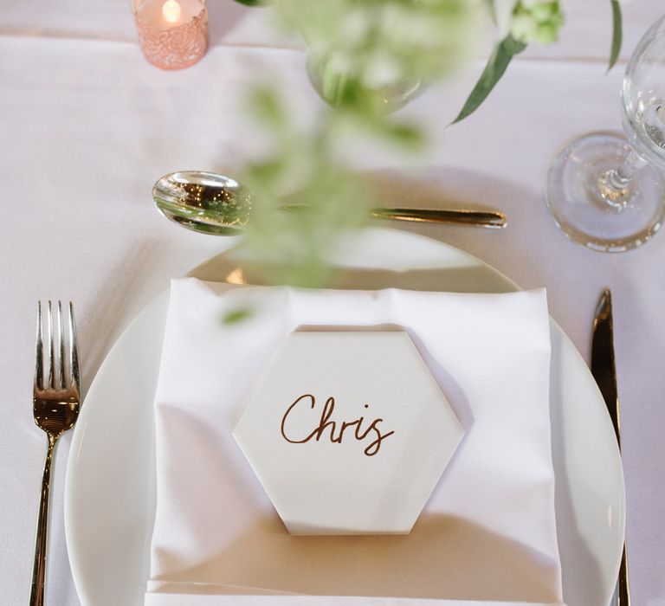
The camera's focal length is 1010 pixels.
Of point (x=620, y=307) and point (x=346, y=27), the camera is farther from point (x=620, y=307).
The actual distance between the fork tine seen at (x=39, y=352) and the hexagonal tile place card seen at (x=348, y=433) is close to 0.169 m.
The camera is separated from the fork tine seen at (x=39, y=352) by 0.529 m.
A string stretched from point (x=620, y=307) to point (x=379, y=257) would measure 0.140 m.
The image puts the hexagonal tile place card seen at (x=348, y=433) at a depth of 0.498 m.
